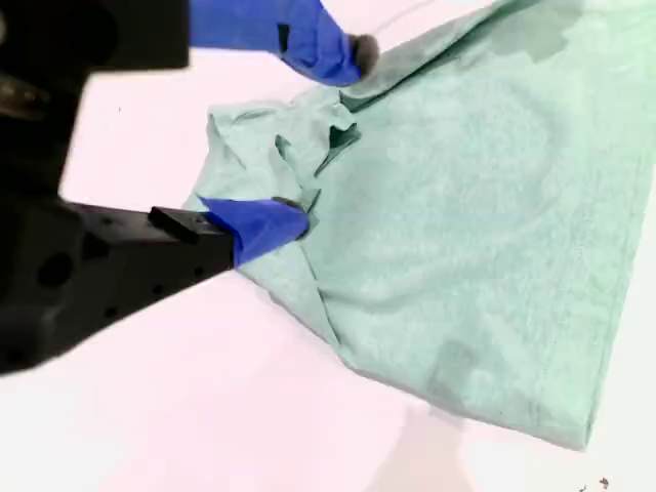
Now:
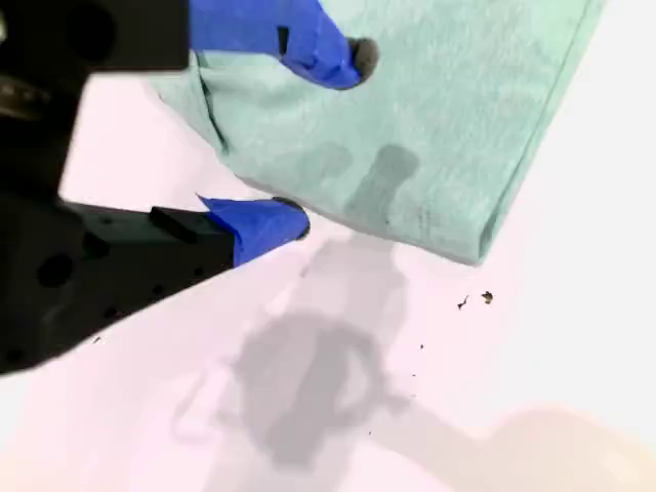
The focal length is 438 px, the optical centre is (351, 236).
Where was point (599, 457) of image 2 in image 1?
out of view
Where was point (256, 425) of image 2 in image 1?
out of view
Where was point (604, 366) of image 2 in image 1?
out of view
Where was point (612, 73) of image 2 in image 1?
out of view
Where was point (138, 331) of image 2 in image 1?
[277, 452]
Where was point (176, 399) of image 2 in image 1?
out of view
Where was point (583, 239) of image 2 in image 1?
out of view
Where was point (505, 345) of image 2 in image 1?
out of view
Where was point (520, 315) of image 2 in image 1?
out of view
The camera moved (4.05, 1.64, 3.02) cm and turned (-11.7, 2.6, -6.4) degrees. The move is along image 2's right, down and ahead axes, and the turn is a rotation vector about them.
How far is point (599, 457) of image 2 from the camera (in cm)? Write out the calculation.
Match in image 1: out of view, so can't triangulate
Estimated depth ~ 12.0 cm
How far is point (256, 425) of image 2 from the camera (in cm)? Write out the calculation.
Match in image 1: out of view, so can't triangulate
Estimated depth ~ 16.7 cm
